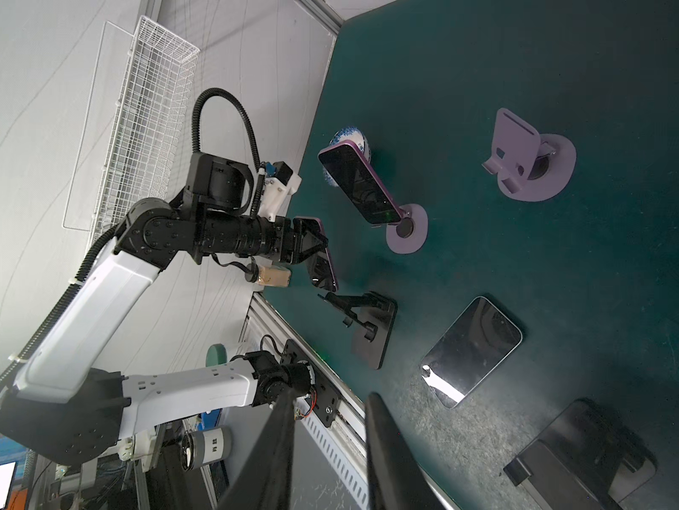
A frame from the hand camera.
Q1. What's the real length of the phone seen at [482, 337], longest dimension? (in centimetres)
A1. 14.4 cm.

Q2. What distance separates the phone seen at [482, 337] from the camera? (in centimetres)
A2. 38.6 cm.

